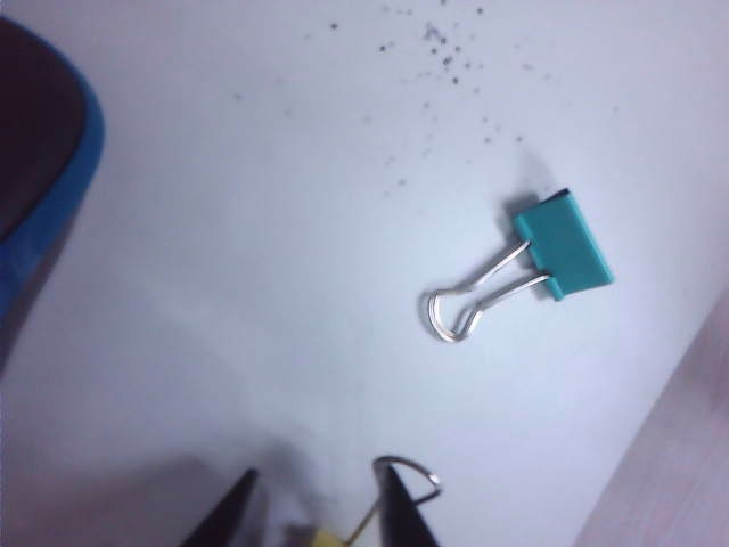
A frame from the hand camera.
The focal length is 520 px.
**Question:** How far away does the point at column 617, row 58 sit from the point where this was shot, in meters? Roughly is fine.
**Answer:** 0.15 m

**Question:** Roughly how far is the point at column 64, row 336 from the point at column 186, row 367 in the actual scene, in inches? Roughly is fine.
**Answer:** 1 in

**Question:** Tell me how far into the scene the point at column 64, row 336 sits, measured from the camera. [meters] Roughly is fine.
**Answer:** 0.10 m

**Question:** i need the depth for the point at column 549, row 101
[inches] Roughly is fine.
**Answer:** 5 in

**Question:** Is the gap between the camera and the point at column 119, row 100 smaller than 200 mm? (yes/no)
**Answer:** yes

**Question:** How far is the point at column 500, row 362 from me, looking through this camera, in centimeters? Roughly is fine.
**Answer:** 13 cm

